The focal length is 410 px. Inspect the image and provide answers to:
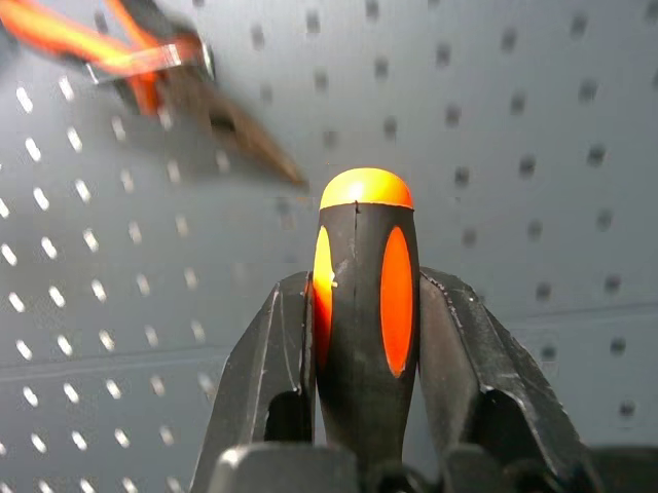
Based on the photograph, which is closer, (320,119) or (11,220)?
(320,119)

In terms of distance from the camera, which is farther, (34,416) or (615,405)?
(34,416)

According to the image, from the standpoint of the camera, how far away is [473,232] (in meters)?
0.156

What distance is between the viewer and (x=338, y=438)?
84 mm

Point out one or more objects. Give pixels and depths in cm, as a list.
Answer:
- upright screwdriver [365, 308]: 8.3 cm

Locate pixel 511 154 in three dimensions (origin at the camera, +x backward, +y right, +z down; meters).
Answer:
(-0.151, 0.069, -0.036)

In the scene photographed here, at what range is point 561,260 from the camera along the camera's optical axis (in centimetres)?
15.1

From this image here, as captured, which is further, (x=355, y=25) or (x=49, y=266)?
(x=49, y=266)

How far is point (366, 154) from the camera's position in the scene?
0.160 meters

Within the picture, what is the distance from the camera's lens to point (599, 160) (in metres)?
0.146

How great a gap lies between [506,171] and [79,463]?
0.230 metres

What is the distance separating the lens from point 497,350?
0.069 metres

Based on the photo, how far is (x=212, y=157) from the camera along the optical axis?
0.552ft

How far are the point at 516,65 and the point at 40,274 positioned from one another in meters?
0.223

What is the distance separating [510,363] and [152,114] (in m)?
0.164

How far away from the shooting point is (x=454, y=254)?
0.158 m

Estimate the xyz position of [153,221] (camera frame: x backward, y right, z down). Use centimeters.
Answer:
(-17.4, -7.6, -1.2)
